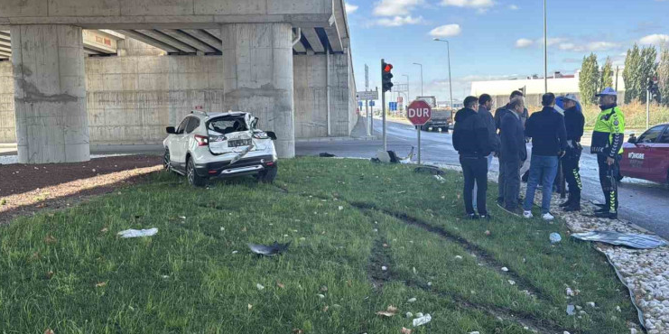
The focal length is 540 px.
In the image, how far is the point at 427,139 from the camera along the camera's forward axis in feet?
106

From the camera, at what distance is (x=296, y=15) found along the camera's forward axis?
56.9 feet

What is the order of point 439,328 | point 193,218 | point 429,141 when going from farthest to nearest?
point 429,141
point 193,218
point 439,328

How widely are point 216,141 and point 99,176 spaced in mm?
4100

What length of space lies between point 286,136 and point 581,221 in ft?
37.1

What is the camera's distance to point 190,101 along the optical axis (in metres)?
33.9

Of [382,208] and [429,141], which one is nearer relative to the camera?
[382,208]

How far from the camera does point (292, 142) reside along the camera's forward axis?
1869cm

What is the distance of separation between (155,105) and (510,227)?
30.0 meters

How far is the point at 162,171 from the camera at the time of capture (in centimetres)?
1357

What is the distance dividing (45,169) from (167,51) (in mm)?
19986

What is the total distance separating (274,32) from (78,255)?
13.2m

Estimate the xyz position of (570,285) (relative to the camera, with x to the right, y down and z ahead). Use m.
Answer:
(2.29, 1.15, 5.30)

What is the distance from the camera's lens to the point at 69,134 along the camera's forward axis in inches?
692

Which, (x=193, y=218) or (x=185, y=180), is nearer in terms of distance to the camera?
(x=193, y=218)

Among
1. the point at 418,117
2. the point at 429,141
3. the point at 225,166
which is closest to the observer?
the point at 225,166

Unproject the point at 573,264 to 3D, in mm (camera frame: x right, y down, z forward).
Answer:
(2611, 1070, 5960)

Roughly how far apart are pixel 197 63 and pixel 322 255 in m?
29.7

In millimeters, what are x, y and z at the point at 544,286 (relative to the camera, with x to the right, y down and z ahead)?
(1990, 1133, 5158)

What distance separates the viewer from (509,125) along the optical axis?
9.08 metres

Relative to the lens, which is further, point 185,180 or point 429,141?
point 429,141

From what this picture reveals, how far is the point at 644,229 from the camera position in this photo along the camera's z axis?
785 cm

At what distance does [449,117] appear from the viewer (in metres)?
45.1
